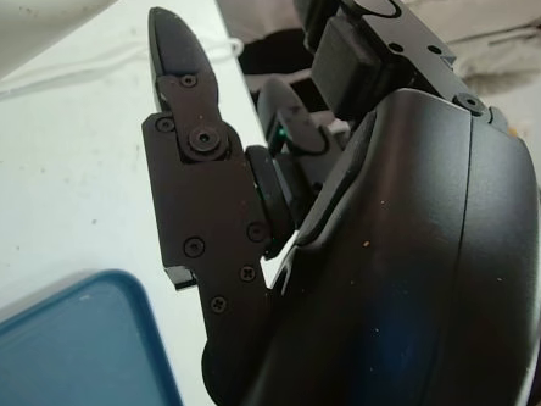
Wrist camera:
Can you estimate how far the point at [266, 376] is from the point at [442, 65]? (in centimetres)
~8.1 centimetres.

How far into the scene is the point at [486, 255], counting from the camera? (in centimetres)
~6.4 centimetres.

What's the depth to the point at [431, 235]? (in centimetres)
~6.3 centimetres.

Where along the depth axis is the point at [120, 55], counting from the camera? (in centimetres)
~31.6 centimetres.

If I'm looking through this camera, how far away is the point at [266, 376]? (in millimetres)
~64 millimetres.

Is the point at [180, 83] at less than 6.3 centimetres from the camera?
No.

